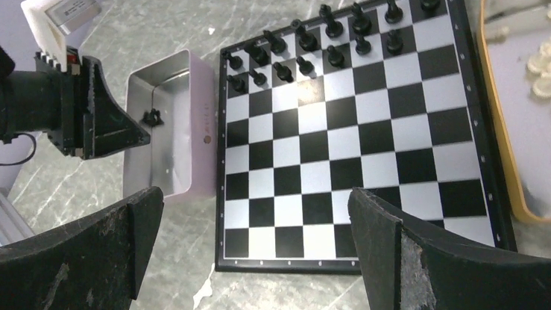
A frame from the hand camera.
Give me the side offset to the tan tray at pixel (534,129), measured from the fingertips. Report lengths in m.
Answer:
About 0.229 m to the right, I think.
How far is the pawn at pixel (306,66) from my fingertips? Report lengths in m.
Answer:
That's about 0.244 m.
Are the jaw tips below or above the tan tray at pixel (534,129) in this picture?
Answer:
The jaw tips appear below the tan tray at pixel (534,129) in the picture.
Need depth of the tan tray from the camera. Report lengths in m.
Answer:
Roughly 0.267 m from the viewpoint.
